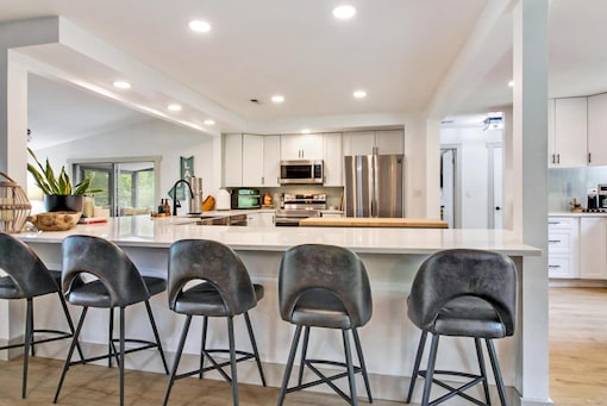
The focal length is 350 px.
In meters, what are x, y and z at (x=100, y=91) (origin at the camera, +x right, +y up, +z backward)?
(-1.99, 1.10, -3.42)

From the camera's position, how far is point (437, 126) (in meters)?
4.80

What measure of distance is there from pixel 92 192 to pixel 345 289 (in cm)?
289

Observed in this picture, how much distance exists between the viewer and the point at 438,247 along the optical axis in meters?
1.64

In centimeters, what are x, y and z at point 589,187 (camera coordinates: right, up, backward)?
(374, 21, -457)

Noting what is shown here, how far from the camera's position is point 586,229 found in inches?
166

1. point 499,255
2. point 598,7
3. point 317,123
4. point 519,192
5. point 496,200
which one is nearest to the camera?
point 499,255

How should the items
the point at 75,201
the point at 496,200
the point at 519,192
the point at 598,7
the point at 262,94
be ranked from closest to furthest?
the point at 519,192
the point at 598,7
the point at 75,201
the point at 262,94
the point at 496,200

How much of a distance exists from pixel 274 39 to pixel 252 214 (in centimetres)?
312

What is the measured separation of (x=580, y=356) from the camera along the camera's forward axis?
2.46 m

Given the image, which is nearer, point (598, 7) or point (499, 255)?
point (499, 255)

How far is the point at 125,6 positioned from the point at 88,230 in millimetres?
1559

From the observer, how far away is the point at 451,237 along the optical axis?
6.52 ft

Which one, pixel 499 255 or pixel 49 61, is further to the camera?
pixel 49 61

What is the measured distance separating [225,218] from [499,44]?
3.43 metres

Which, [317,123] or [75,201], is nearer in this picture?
[75,201]

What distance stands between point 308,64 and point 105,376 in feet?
9.51

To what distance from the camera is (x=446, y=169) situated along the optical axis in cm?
680

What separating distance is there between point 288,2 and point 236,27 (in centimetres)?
52

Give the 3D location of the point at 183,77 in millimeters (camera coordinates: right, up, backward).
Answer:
(-1258, 1316, -3649)

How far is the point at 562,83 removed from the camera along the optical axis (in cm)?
379

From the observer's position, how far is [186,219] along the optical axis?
372 centimetres

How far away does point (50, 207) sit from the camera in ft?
8.73
